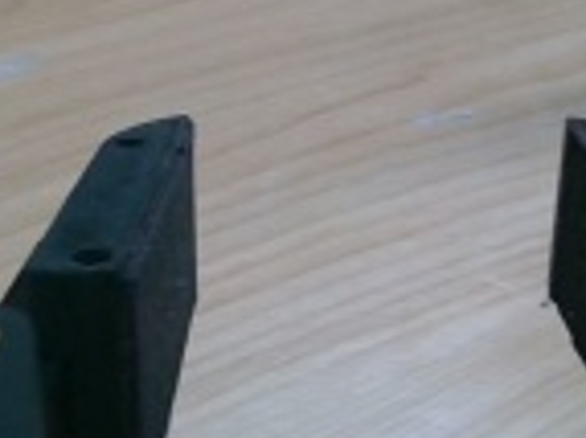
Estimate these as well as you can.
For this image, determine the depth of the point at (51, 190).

Approximately 8 in.

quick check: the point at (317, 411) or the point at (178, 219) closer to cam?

The point at (178, 219).

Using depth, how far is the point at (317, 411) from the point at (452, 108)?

Approximately 4 in.

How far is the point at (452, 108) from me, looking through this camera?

Approximately 10 in.

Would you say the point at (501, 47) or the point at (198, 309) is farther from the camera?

The point at (501, 47).

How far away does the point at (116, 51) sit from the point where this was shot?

Approximately 10 in.

